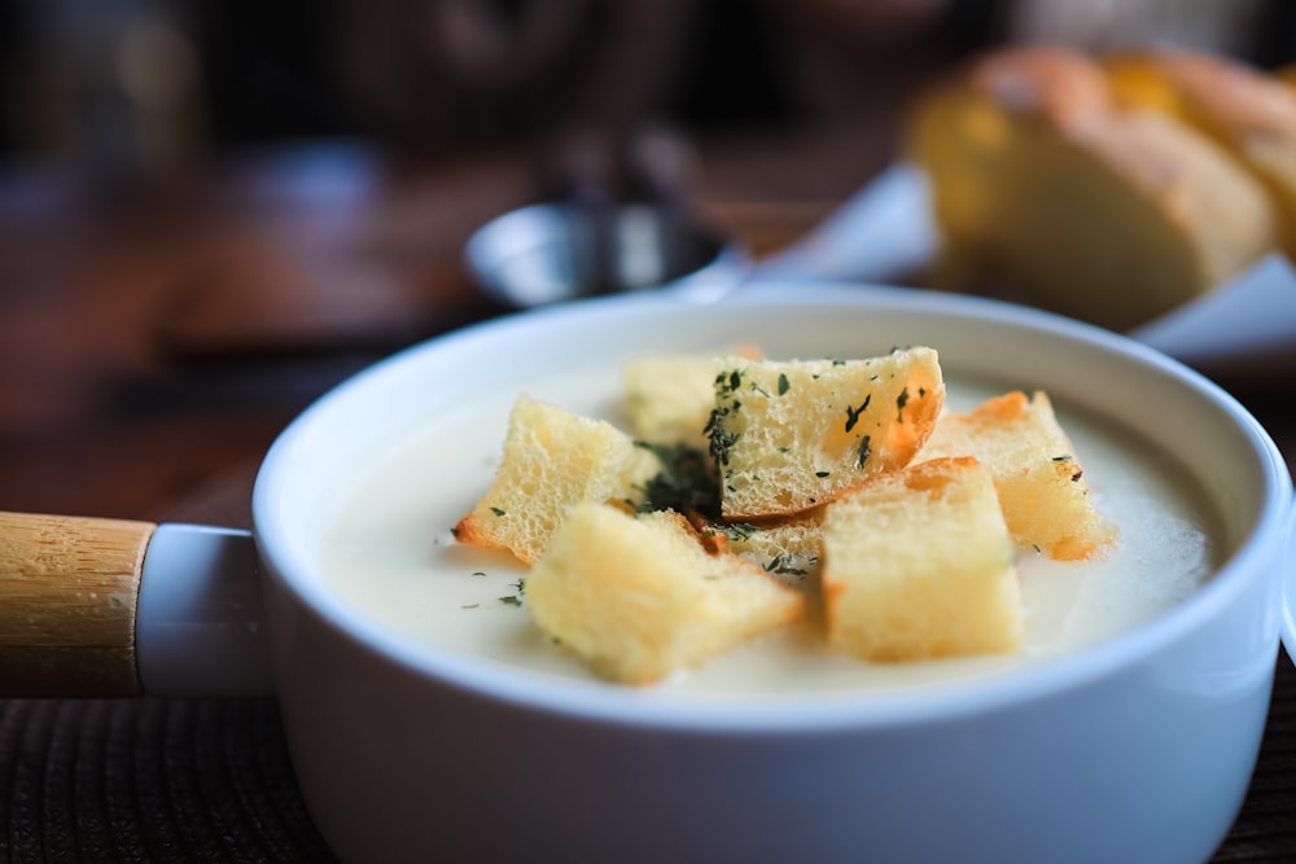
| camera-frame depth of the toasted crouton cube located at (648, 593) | 22 centimetres |
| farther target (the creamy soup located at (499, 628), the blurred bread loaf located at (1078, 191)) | the blurred bread loaf |
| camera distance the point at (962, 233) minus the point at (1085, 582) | 19 centimetres |
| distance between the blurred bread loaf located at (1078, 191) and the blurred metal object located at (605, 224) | 10 centimetres |
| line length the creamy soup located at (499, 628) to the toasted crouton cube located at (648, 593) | 2 centimetres |
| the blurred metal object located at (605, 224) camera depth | 42 centimetres |
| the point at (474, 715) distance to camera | 21 centimetres |
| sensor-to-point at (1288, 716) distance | 25 centimetres |
